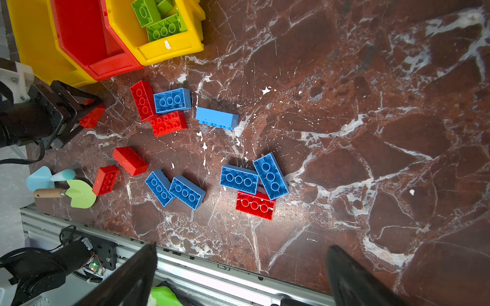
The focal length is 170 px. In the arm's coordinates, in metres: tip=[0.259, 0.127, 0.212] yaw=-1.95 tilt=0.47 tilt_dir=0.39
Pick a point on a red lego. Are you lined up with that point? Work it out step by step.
Red lego: at (257, 205)
Spot straight below the gripper: (276, 171)
Gap right in the image ≈ -0.029 m
Gap up in the image ≈ -0.056 m
Image right, in the arm's axes = (cos(yaw), sin(yaw)) = (cos(-1.95), sin(-1.95)) = (-0.370, -0.929)
Image up, in the arm's axes = (-sin(yaw), cos(yaw)) = (0.929, -0.370)
Move = gap right * image right + gap up * image up = -0.029 * (-0.370, -0.929) + (-0.056) * (0.929, -0.370) = (-0.041, 0.048) m
Target = tip + move = (0.259, 0.127) + (-0.041, 0.048) = (0.218, 0.175) m
Distance to move = sqrt((-0.041)^2 + 0.048^2) = 0.063 m
Lined up (within 0.02 m)? 0.063 >= 0.02, so no
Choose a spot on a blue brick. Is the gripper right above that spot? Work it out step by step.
Blue brick: at (266, 165)
Spot straight below the gripper: (276, 171)
Gap right in the image ≈ -0.016 m
Gap up in the image ≈ 0.009 m
Image right, in the arm's axes = (cos(yaw), sin(yaw)) = (cos(-1.95), sin(-1.95)) = (-0.370, -0.929)
Image up, in the arm's axes = (-sin(yaw), cos(yaw)) = (0.929, -0.370)
Move = gap right * image right + gap up * image up = -0.016 * (-0.370, -0.929) + 0.009 * (0.929, -0.370) = (0.014, 0.012) m
Target = tip + move = (0.259, 0.127) + (0.014, 0.012) = (0.273, 0.139) m
Distance to move = sqrt(0.014^2 + 0.012^2) = 0.018 m
Lined up (within 0.02 m)? 0.018 < 0.02, so yes
